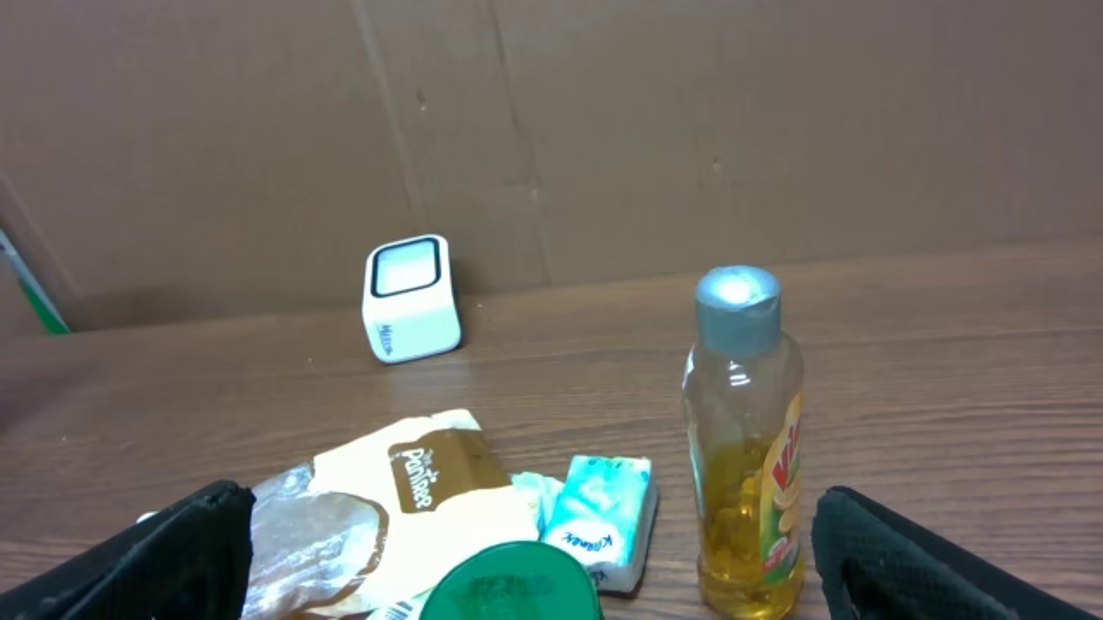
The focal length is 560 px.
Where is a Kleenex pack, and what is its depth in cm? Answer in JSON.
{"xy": [604, 517], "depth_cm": 29.2}
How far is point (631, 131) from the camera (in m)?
0.561
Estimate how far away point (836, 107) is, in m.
0.512
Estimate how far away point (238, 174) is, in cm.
68.8
